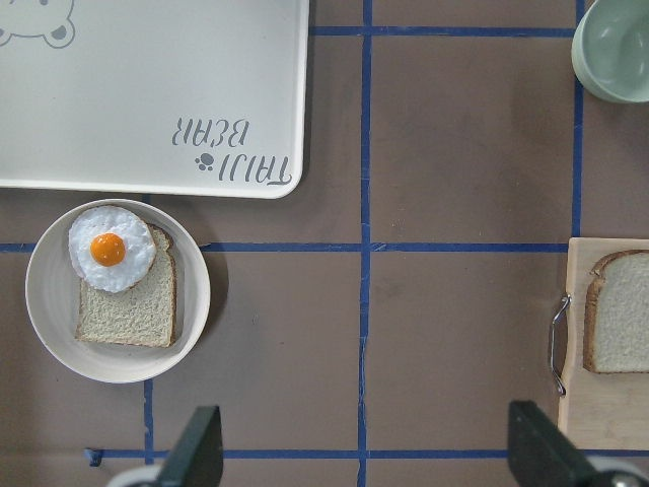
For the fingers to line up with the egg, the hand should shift 24 centimeters left.
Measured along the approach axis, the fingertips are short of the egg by 33 centimeters.
